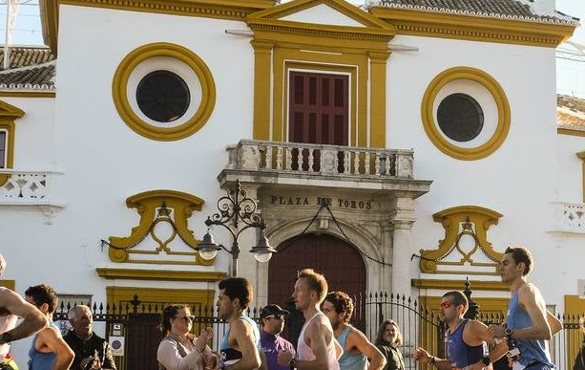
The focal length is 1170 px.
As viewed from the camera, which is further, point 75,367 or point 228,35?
point 228,35

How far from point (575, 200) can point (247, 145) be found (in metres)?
10.1

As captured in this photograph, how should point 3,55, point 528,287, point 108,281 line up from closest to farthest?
point 528,287
point 108,281
point 3,55

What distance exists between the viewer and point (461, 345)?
995cm

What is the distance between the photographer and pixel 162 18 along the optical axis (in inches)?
1132

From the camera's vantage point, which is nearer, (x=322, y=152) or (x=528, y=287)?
(x=528, y=287)

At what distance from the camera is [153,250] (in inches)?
1075

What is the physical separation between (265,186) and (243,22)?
443 cm

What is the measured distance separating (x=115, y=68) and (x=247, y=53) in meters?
3.21

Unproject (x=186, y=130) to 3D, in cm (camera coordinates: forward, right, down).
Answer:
(2835, -253, -131)

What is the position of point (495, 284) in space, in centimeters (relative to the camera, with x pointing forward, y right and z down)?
(2870, 502, 245)

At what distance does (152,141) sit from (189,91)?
65.9 inches

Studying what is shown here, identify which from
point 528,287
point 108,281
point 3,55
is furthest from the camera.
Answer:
point 3,55

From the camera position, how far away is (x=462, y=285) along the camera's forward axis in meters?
28.1

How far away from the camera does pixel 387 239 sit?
92.4 feet

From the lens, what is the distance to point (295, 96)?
95.7 feet

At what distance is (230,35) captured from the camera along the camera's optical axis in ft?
95.3

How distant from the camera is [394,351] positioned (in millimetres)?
12488

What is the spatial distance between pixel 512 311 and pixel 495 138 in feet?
72.1

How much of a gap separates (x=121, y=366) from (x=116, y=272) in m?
3.08

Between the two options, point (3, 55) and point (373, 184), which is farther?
point (3, 55)

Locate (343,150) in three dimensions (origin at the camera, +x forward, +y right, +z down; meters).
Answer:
(27.88, 1.21, -0.82)

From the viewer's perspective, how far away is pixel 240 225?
27.4m
